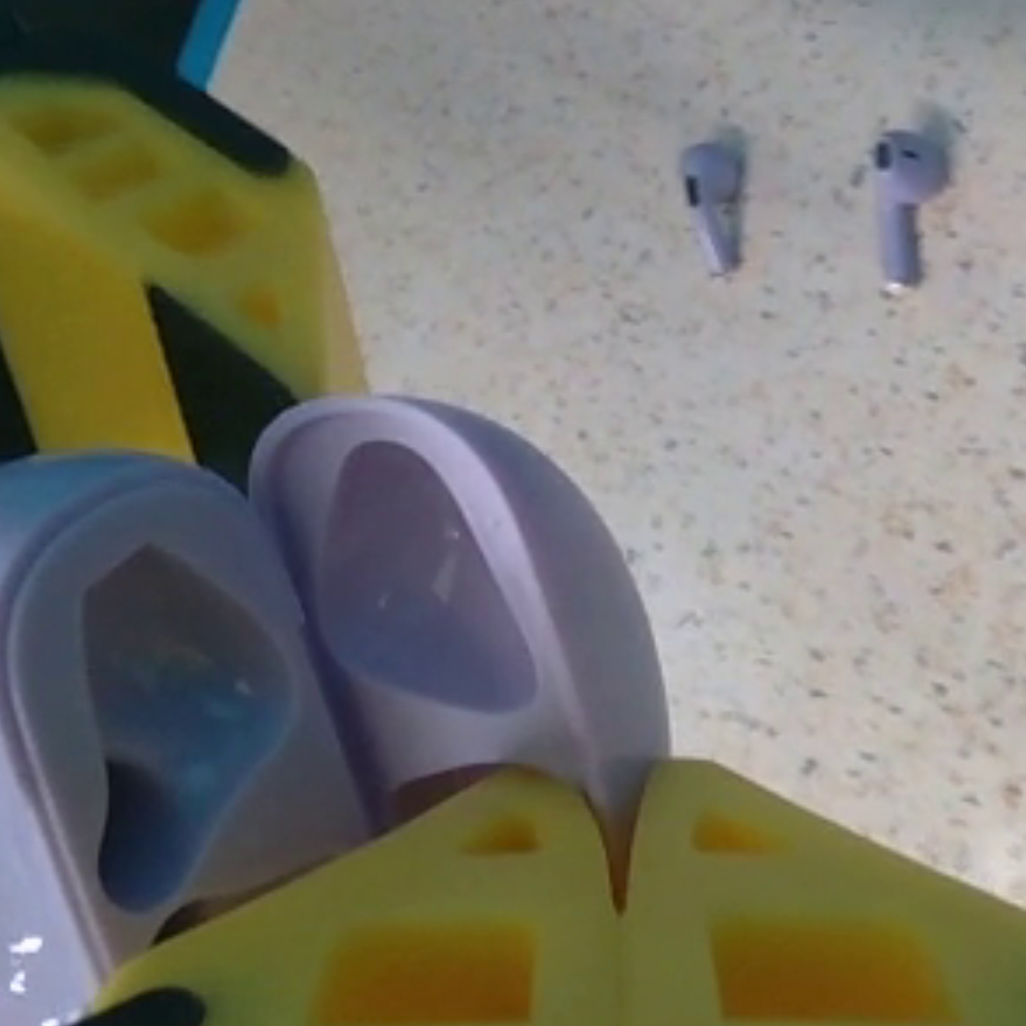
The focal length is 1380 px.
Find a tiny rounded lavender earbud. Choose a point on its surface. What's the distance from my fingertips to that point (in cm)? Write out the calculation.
Where the fingertips would meet: at (624, 838), depth ≈ 9.3 cm
Tiny rounded lavender earbud: at (905, 159), depth ≈ 27.5 cm
Ahead = object depth - fingertip depth = 27.5 - 9.3 = 18.2 cm
Right of the fingertips ≈ 5.9 cm
Down from the fingertips ≈ -6.9 cm
Straight-line distance = √(ahead² + right² + down²) = √(18.2² + 5.9² + (-6.9)²) = 20.3 cm
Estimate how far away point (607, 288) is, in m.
0.361
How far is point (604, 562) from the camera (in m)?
0.088
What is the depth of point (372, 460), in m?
0.088
